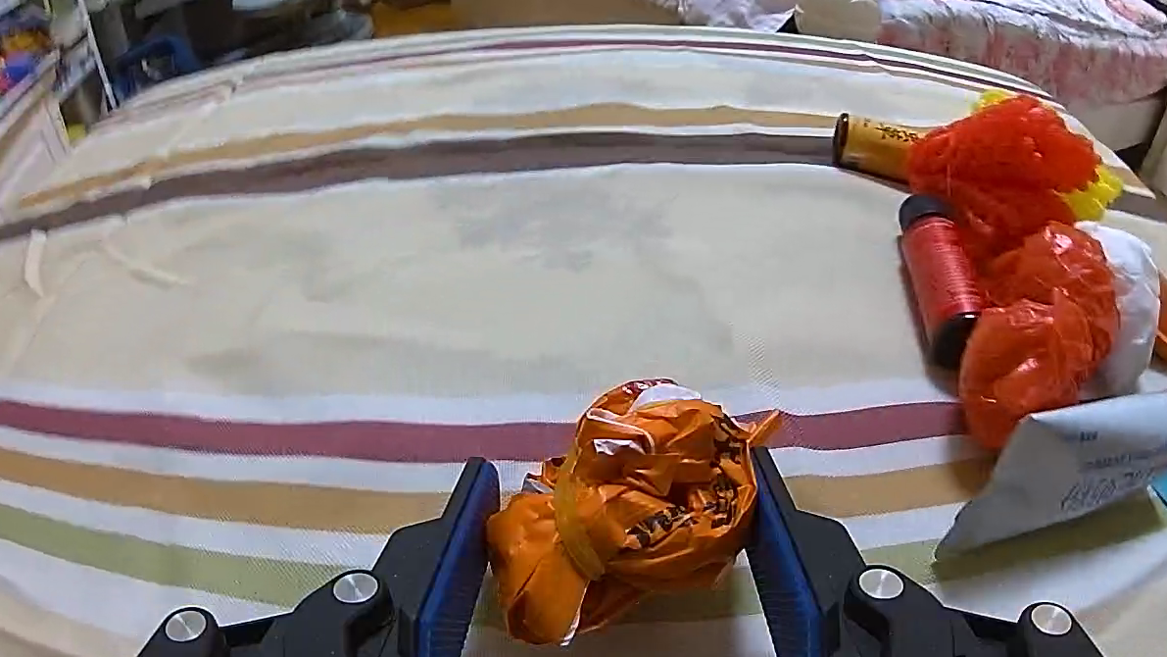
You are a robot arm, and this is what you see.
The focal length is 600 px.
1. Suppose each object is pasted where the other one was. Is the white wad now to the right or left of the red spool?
Left
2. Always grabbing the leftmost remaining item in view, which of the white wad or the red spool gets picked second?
The white wad
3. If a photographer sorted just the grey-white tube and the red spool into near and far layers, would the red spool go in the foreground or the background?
The background
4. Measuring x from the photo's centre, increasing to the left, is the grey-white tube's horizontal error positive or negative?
Negative
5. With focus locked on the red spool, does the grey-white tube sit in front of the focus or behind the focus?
In front of the focus
